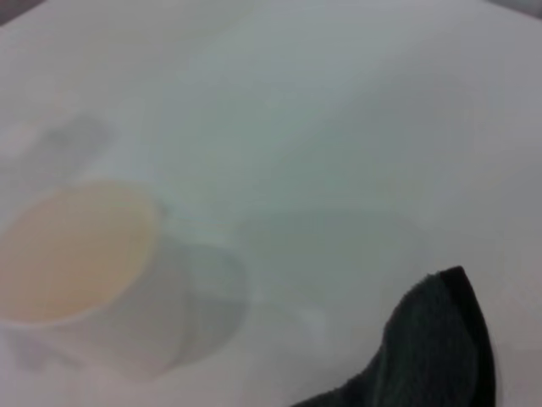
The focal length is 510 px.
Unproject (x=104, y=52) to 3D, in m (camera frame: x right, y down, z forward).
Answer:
(-0.151, -0.133, 0.453)

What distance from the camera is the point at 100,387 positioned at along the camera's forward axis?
265mm

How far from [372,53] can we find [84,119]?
22.6 cm

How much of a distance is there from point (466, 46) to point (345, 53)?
0.09 m

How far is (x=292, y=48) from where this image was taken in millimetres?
407

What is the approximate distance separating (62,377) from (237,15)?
0.32m

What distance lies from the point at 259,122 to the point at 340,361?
0.593 ft

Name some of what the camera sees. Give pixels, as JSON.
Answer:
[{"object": "rag", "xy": [433, 351]}]

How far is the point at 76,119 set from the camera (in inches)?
15.88

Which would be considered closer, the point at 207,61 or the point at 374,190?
the point at 374,190

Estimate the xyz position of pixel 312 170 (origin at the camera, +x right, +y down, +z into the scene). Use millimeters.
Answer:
(23, -22, 327)

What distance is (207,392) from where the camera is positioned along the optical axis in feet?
0.83

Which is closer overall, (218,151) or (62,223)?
(62,223)

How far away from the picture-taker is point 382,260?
0.28 metres

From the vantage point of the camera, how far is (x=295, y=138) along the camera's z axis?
34.6 centimetres

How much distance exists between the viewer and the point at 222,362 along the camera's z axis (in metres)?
0.26

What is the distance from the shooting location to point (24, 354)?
28.4 cm

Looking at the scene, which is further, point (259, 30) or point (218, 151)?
point (259, 30)
